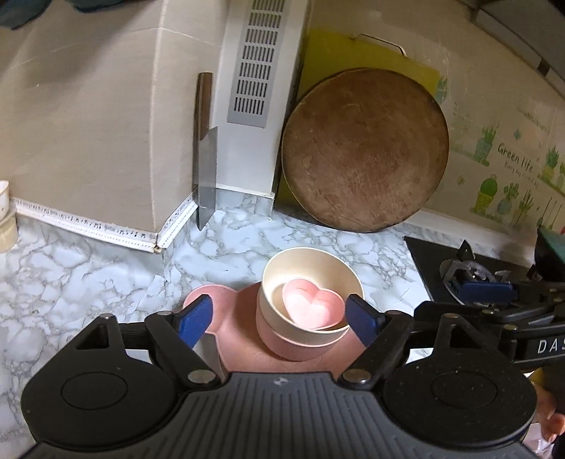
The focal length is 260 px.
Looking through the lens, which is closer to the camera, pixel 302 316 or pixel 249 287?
pixel 302 316

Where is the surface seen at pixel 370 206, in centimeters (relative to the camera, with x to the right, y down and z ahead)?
(20.7, -6.6, 57.8)

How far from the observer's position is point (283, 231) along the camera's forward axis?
22.51 inches

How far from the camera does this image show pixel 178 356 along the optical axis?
67 mm

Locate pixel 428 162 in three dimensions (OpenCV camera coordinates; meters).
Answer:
(0.331, -0.160, 0.507)

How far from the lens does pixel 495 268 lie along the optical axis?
59.4 cm

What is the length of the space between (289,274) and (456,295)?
0.403 metres

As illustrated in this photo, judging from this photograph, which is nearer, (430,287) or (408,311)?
(408,311)

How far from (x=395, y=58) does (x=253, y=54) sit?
324mm

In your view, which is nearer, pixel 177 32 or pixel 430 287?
pixel 177 32

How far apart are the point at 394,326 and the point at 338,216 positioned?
1.695 feet

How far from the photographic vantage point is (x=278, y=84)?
0.450 metres

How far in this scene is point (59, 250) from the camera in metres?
0.375

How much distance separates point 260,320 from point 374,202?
1.353 feet

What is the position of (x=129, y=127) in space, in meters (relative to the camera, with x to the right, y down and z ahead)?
(-0.191, -0.136, 0.276)

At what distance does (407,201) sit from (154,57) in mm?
573

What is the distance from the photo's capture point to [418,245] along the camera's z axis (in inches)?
24.48

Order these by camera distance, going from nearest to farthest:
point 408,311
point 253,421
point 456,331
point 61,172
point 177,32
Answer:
1. point 253,421
2. point 456,331
3. point 177,32
4. point 61,172
5. point 408,311

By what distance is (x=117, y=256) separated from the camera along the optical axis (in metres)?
0.377

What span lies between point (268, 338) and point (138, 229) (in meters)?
0.252

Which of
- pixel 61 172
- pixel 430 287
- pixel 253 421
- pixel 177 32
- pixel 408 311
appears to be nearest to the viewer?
pixel 253 421

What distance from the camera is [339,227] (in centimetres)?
61.3

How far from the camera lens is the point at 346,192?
21.98 inches
